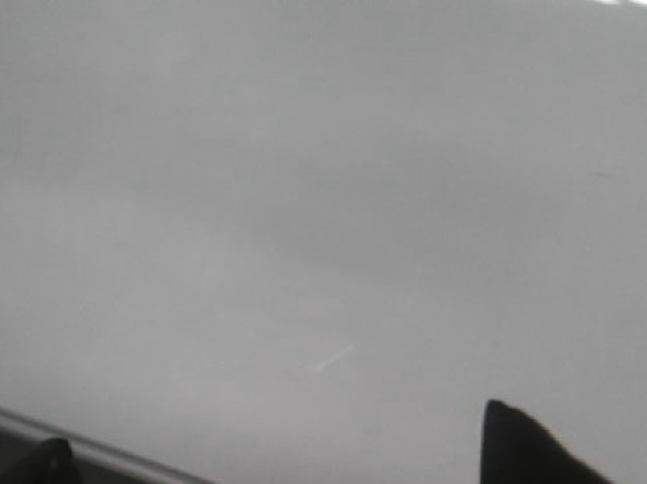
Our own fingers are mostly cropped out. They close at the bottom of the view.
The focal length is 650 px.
Input: How far in front of the tool tip does the whiteboard at (252, 245) sit along the gripper's pointing direction, ignoring sideways offset?
[A] 36 cm [B] 23 cm
Output: [B]
Input: Is the arm lined up on the whiteboard at (252, 245), give or take 1 cm?
[A] Yes [B] No
Output: [B]
